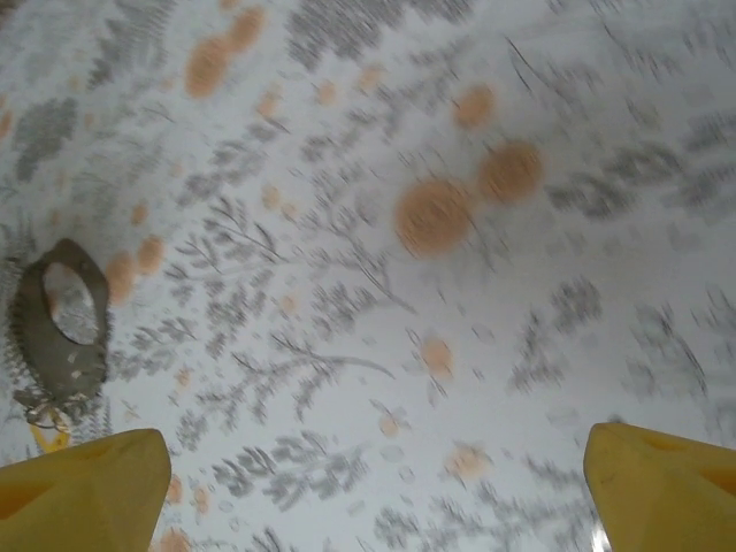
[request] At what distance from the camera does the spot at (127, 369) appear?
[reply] 32.4cm
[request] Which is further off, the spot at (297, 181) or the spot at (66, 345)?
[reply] the spot at (66, 345)
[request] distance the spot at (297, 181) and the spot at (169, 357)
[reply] 14.9cm
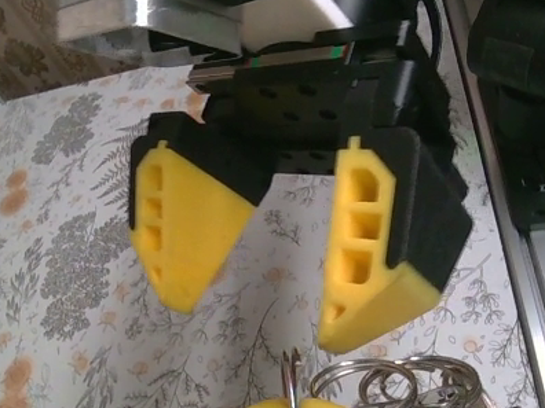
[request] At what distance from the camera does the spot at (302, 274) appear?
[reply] 46.4cm
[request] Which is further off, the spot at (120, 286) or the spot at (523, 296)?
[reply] the spot at (120, 286)
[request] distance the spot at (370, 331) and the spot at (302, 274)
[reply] 30.1cm
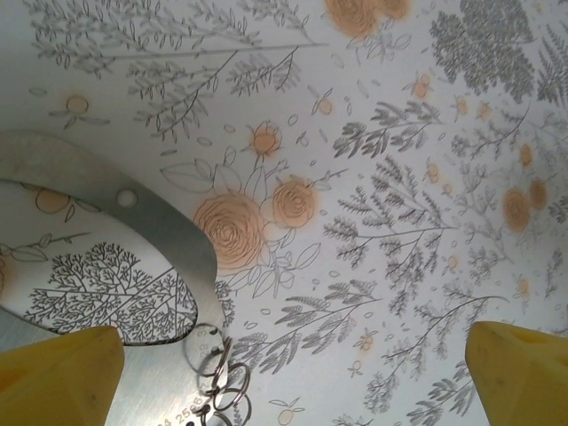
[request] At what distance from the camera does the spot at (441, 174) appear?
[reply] 25.8cm
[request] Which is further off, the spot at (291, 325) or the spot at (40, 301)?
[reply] the spot at (291, 325)
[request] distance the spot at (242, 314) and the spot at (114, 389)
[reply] 8.9cm
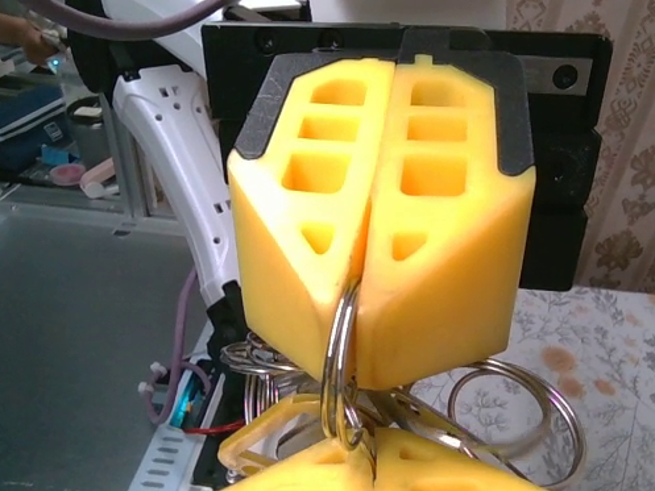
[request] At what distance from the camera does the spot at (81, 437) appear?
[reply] 46.8cm
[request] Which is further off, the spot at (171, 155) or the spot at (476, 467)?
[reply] the spot at (171, 155)
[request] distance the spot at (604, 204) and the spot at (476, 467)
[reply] 71.6cm
